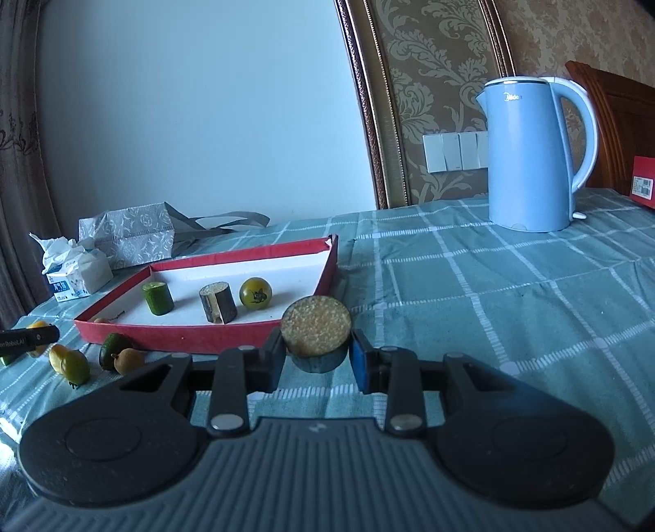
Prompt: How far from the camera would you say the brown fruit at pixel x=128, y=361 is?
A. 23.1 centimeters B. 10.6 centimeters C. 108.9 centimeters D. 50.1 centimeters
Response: A. 23.1 centimeters

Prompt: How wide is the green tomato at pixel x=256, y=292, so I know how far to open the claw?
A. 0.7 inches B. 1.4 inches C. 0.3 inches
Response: B. 1.4 inches

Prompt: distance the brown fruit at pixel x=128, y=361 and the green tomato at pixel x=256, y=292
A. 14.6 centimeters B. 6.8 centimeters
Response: A. 14.6 centimeters

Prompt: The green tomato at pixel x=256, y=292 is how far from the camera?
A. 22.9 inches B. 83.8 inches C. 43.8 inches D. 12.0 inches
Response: D. 12.0 inches

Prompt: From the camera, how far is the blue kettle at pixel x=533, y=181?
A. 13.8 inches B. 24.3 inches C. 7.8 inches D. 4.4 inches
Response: A. 13.8 inches

